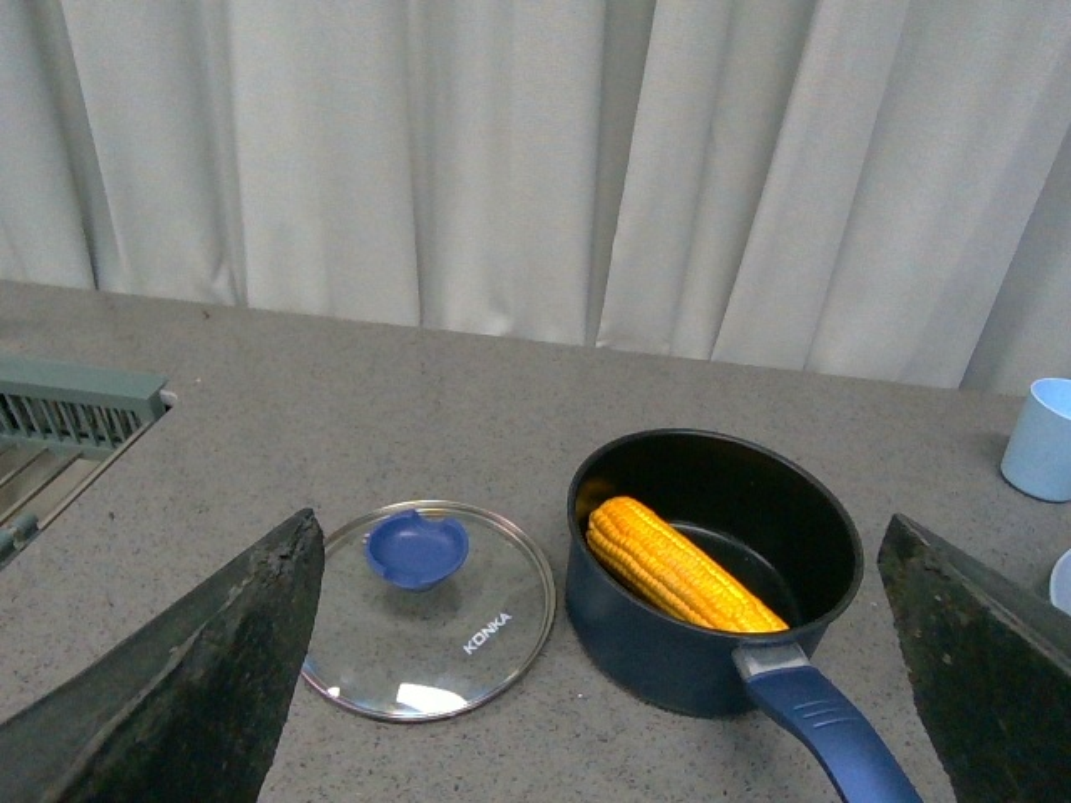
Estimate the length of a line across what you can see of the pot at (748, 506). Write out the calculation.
Actual span ≈ 15.5 cm
Opposite edges: (707, 717), (822, 486)
Apparent span = √((822 − 707)² + (717 − 486)²) = 258 px
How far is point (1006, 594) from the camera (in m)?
0.078
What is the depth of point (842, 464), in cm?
58.7
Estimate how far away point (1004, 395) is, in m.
0.701
